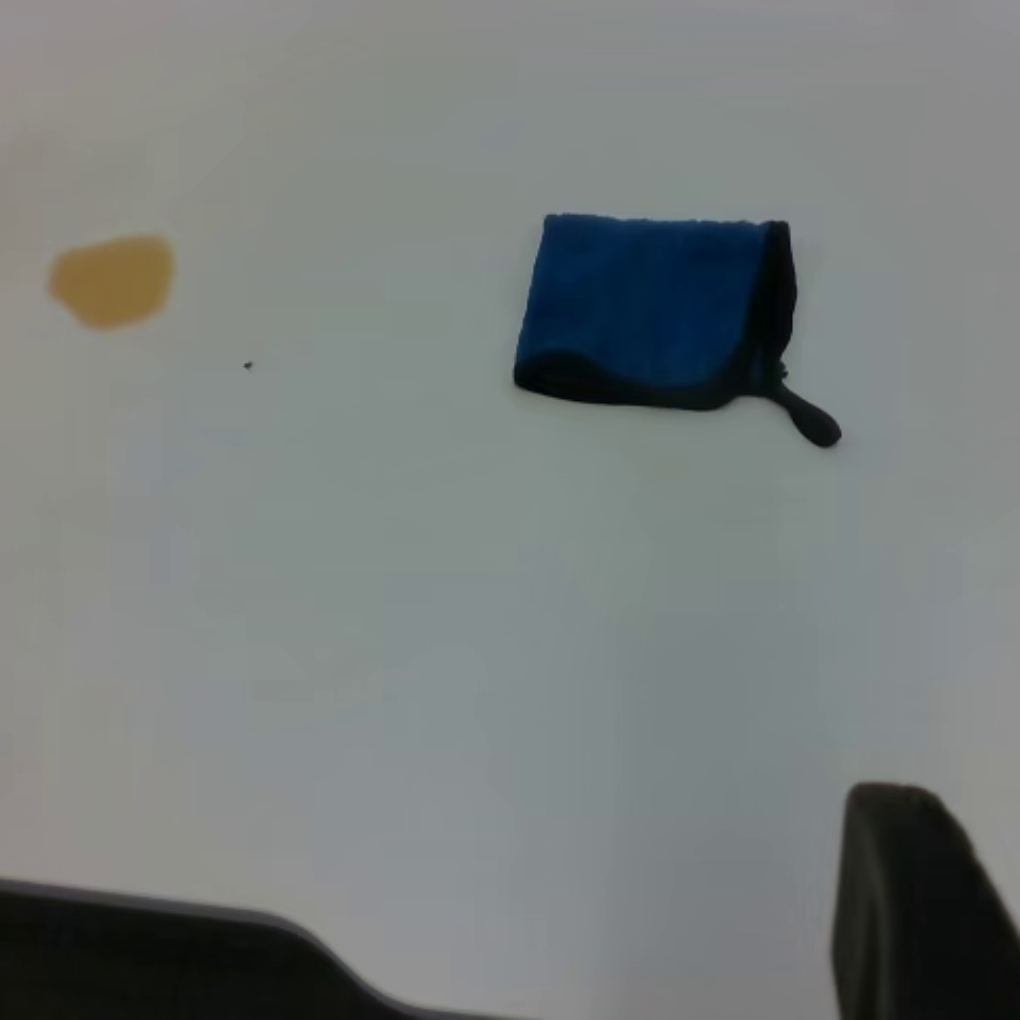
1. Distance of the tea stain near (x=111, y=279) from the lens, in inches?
approx. 24.6 inches
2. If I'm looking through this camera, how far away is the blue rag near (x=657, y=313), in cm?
approx. 60.6 centimeters
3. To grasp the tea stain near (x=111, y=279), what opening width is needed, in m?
approx. 0.055 meters
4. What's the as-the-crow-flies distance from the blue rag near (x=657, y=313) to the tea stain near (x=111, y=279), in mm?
approx. 262 millimeters
